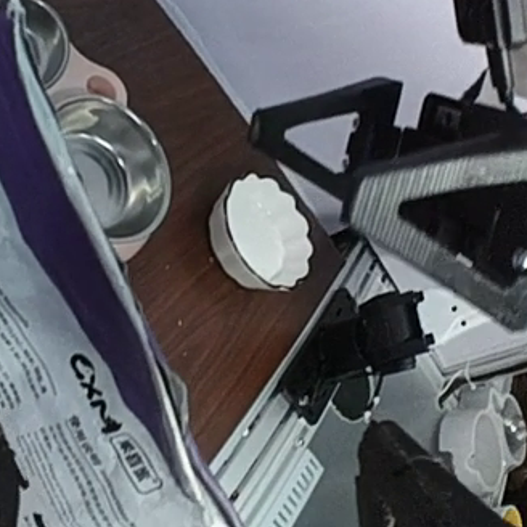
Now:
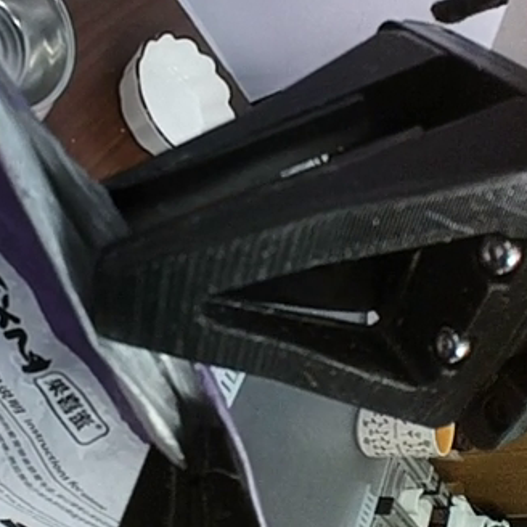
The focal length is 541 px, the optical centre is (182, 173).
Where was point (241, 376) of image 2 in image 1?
[312, 485]
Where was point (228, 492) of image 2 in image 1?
on the gripper
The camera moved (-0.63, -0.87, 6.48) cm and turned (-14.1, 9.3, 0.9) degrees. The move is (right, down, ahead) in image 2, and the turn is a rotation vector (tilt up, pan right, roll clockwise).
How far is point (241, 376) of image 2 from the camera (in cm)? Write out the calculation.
Match in image 1: (312, 485)
Lens distortion: too large to triangulate
Estimated depth: about 54.1 cm
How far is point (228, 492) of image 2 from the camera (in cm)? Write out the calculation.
Match in image 1: it moves with the camera, so can't triangulate
Estimated depth: about 6.9 cm
